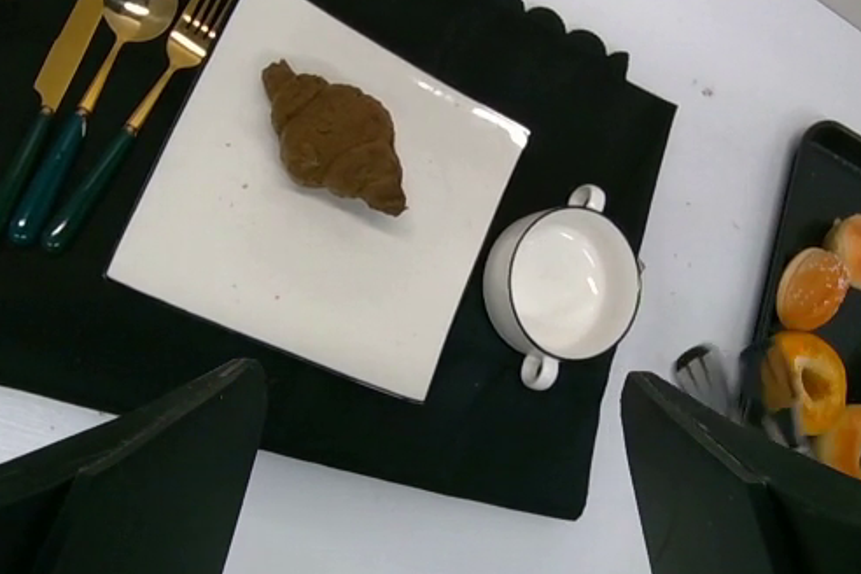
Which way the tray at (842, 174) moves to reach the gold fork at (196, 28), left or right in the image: left.
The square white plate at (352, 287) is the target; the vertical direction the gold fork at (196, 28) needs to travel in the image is down.
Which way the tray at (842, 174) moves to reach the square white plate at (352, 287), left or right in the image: left.
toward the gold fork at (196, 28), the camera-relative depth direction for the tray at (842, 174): closer
